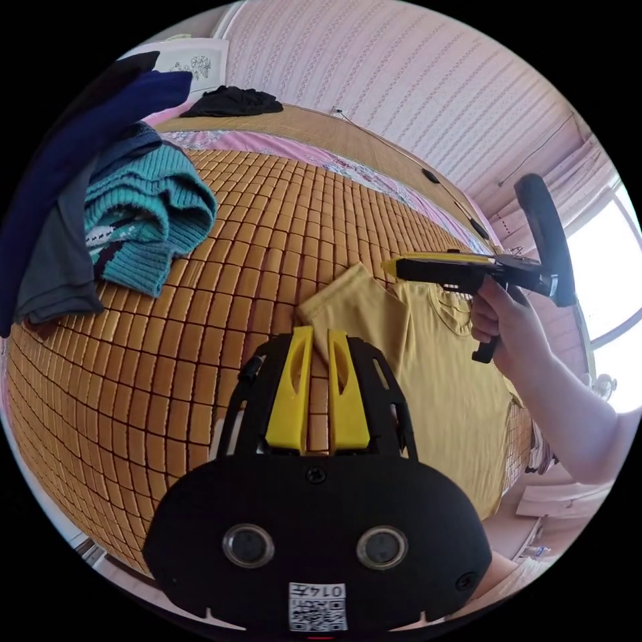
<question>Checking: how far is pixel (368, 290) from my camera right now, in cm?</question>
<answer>That's 28.1cm.</answer>
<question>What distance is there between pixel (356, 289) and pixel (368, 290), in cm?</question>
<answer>Just about 2.2cm.</answer>
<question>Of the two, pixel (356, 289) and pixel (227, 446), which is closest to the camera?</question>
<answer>Going with pixel (227, 446).</answer>
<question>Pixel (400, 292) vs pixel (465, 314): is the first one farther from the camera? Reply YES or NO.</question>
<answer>NO</answer>
